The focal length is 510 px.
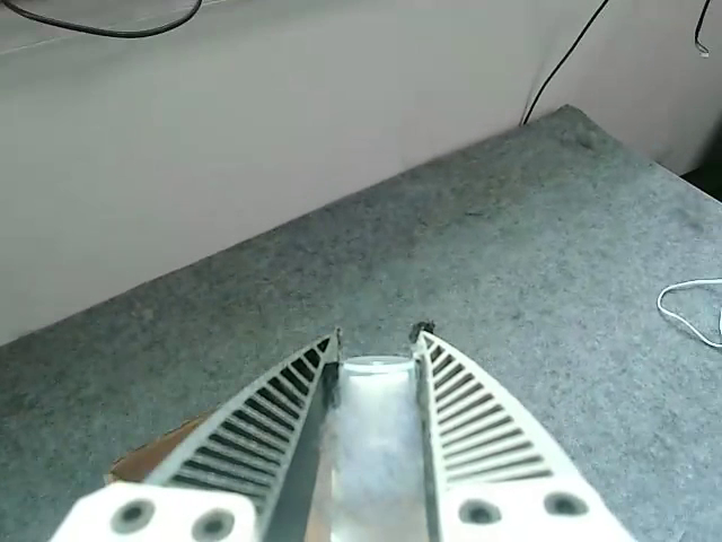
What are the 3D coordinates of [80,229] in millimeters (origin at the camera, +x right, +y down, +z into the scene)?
(-227, -33, 415)

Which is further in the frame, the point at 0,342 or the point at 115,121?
the point at 0,342

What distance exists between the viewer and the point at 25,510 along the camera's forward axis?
35.4 cm

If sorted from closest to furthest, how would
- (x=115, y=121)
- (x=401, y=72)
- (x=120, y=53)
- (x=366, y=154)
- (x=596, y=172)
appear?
(x=120, y=53) → (x=115, y=121) → (x=401, y=72) → (x=366, y=154) → (x=596, y=172)

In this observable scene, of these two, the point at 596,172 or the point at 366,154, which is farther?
the point at 596,172

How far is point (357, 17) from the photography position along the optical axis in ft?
1.40

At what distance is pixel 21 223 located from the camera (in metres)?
0.38

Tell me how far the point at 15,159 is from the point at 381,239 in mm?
317

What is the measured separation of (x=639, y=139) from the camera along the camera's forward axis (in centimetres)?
89.9

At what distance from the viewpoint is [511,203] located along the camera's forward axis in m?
0.56

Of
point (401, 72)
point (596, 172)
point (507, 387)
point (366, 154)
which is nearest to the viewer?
point (507, 387)

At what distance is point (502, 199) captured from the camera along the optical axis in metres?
0.57

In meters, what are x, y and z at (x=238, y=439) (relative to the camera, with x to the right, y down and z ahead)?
(-0.022, 0.031, 0.094)

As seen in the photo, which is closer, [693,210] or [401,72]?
[401,72]

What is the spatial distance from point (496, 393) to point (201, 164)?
38.9cm

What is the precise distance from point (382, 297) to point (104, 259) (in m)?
0.25

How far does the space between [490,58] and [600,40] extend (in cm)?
19.5

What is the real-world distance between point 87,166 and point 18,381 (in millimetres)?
188

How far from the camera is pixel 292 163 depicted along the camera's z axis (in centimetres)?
49.3

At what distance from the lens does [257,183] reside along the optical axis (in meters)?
0.49

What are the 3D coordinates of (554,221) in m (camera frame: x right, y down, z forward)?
(0.207, -0.051, 0.545)

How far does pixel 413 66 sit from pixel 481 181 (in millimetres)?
159

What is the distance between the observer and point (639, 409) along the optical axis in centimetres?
40.8
